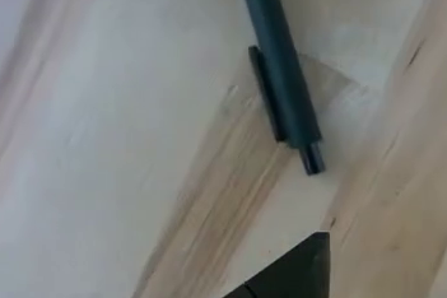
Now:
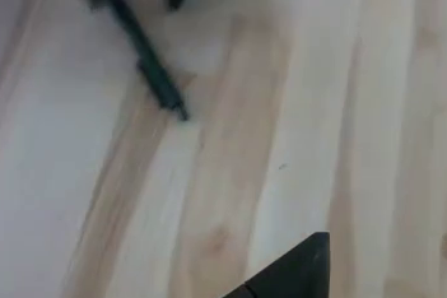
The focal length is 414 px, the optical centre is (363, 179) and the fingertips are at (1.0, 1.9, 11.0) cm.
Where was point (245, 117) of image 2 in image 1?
[427, 165]
